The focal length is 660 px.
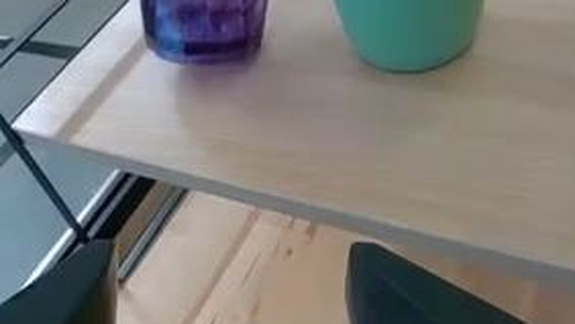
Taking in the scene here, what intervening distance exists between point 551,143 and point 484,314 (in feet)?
0.678

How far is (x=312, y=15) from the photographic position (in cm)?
36.4

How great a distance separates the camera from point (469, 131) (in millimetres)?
286

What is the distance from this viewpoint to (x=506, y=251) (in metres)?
0.243

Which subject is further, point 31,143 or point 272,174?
point 31,143

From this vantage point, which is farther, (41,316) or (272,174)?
(272,174)

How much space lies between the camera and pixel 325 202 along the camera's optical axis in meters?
0.275

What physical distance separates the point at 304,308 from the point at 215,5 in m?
0.192

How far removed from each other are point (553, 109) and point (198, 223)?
262 millimetres

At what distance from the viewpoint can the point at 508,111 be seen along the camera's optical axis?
29.0 cm

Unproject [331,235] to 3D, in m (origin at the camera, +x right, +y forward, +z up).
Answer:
(0.027, 0.443, -0.048)

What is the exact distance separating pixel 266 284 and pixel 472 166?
0.192 meters

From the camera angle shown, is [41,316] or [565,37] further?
[565,37]

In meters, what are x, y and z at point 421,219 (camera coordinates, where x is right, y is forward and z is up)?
(0.049, 0.260, -0.022)

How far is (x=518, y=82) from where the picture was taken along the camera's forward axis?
30.0 centimetres

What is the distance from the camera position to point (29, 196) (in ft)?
5.762

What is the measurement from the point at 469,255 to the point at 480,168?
1.51 inches

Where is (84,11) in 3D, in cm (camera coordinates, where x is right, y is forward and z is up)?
(-75.0, 235.6, 55.8)

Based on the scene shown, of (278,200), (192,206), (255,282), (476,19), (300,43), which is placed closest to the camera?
(278,200)

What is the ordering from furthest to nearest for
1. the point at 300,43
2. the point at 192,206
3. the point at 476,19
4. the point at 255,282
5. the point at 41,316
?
the point at 192,206, the point at 255,282, the point at 300,43, the point at 476,19, the point at 41,316

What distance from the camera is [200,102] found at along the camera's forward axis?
33.5 centimetres

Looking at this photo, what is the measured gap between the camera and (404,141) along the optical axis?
0.290 m
